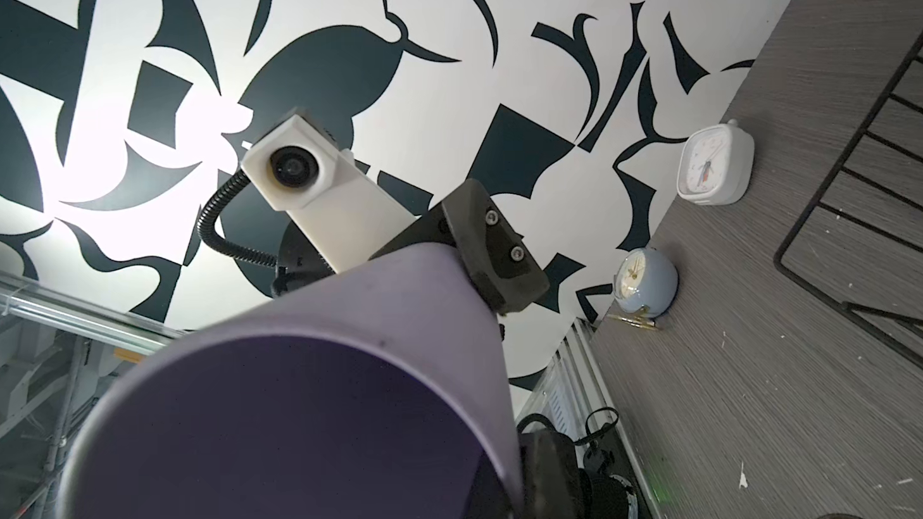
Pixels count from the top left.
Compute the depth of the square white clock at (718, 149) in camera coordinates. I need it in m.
0.525 m from the camera.

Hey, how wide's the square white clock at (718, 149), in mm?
Something like 97 mm.

